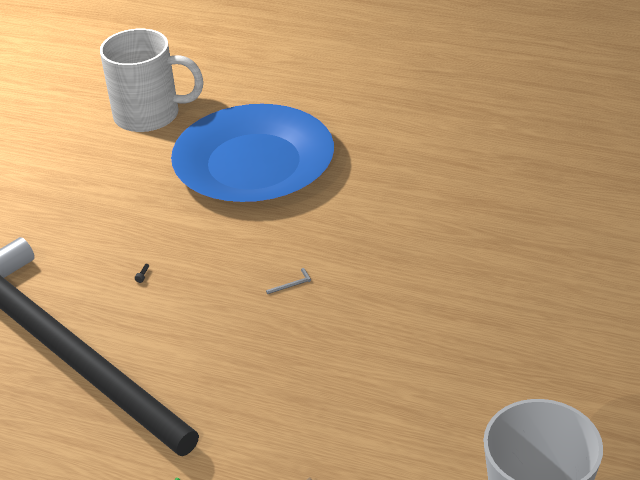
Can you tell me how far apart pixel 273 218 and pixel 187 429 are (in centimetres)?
31.0

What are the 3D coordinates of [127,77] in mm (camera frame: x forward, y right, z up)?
(1332, -215, 182)

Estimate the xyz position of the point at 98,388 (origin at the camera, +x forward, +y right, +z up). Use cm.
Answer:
(106.5, -19.8, -13.3)

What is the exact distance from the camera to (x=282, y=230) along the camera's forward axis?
1.24m

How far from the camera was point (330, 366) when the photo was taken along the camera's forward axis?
1087 mm

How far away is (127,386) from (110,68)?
0.43 m

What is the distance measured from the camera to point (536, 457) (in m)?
0.93

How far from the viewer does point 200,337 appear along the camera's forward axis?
112.3cm

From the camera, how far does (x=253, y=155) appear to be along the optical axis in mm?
1328

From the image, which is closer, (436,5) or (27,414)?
(27,414)

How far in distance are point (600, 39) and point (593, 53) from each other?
3.4 cm

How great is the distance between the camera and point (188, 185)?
127.0 cm

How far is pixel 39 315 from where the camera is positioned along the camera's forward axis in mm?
1120

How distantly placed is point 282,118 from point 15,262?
1.154ft

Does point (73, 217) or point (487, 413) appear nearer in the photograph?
point (487, 413)

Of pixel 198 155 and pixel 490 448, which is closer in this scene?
pixel 490 448

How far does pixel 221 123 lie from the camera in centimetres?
136.2
